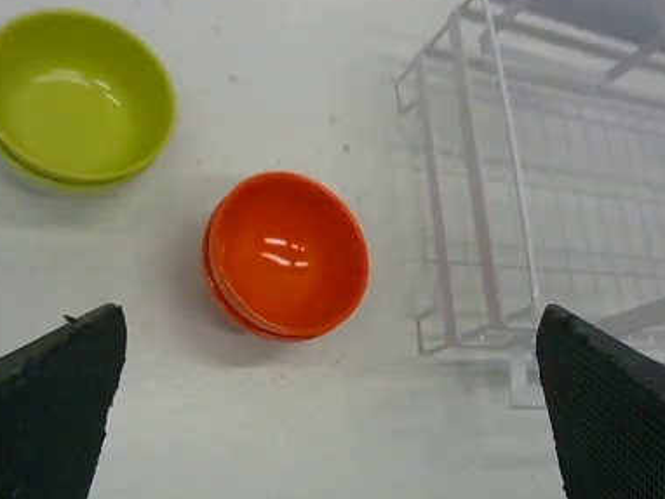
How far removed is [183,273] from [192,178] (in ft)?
0.24

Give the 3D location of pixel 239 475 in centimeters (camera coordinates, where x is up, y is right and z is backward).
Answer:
(-14.8, -6.1, -44.7)

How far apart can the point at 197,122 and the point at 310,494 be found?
0.28m

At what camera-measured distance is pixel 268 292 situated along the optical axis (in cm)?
47.0

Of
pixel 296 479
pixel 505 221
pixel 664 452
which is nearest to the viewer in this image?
pixel 664 452

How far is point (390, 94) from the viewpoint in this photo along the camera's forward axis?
2.007 ft

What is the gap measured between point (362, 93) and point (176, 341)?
27.7cm

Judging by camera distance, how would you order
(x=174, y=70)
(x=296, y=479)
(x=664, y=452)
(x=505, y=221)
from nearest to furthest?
(x=664, y=452) < (x=296, y=479) < (x=174, y=70) < (x=505, y=221)

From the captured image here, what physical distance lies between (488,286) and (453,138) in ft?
0.69

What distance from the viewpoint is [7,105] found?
42.4 cm

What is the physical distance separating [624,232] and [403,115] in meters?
0.27

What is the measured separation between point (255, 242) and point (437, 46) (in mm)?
307

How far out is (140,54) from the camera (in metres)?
0.44

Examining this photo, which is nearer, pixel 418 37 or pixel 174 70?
pixel 174 70

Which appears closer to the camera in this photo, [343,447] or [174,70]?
[343,447]

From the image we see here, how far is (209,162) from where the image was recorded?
0.51m

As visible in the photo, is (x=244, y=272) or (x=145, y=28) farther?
(x=145, y=28)

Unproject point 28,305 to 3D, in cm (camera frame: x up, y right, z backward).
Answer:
(-3.5, -18.9, -42.9)

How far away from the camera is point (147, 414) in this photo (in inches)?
17.17

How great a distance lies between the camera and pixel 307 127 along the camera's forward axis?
561 millimetres

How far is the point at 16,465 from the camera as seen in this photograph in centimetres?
10.7

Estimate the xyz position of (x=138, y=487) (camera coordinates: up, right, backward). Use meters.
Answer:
(-0.146, -0.119, -0.420)

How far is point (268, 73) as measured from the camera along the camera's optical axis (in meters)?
0.56
